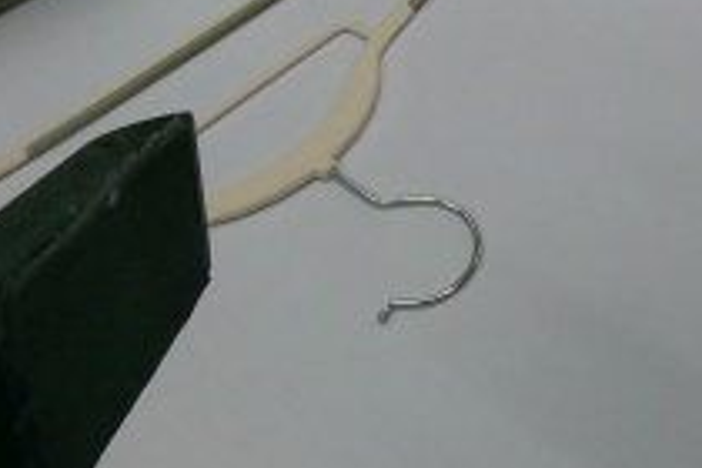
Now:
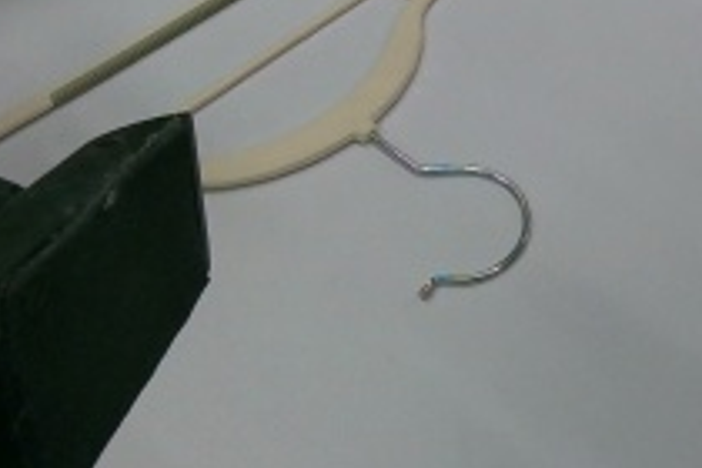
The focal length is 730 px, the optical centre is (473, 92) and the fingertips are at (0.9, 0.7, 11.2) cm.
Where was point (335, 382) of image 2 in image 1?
[300, 406]
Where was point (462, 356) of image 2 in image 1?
[420, 374]
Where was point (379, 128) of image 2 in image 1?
[339, 165]
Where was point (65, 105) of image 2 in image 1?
[38, 157]
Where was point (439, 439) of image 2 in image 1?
[398, 453]
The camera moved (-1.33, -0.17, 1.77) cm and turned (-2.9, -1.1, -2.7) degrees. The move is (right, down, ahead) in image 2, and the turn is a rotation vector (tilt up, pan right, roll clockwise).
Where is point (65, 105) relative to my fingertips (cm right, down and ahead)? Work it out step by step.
In image 1: (38, 157)
Lens distortion: small
Corrected for the turn = (38, 157) rotated by (2.9, 1.1, 2.7) degrees = (56, 99)
Shift in x = 56 - 65 = -9 px, too small to triangulate
Estimated depth ≈ 30.7 cm
Right of the camera = (x - centre x) × depth / focal length = (65 - 473) × 30.7 / 730 = -17.2 cm
Down from the camera = (y - centre y) × depth / focal length = (105 - 92) × 30.7 / 730 = 0.5 cm
From the fingertips = (right, down, depth) - fingertips = (-17.2, 0.5, 30.7) - (0.9, 0.7, 11.2) = (-18.1, -0.2, 19.5) cm
Would closing now pinch that exact spot? no
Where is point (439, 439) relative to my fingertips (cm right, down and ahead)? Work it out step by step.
In image 1: (398, 453)
Lens distortion: small
Corrected for the turn = (398, 453) rotated by (2.9, 1.1, 2.7) degrees = (398, 404)
Shift in x = 398 - 439 = -41 px
Pixels from centre = 398 - 473 = -75 px
Depth = (focal length × move right - pixels from centre × move ahead) / shift = (730 × (-1.33) - (-75) × 1.77) / (-41) = (-970.9 - (-132.75)) / (-41) = -838.15 / (-41) = 20.4 cm
Right of the camera = (x - centre x) × depth / focal length = (439 - 473) × 20.4 / 730 = -1.0 cm
Down from the camera = (y - centre y) × depth / focal length = (439 - 92) × 20.4 / 730 = 9.7 cm
From the fingertips = (right, down, depth) - fingertips = (-1.0, 9.7, 20.4) - (0.9, 0.7, 11.2) = (-1.9, 9.0, 9.2) cm
Would closing now pinch that exact spot? no
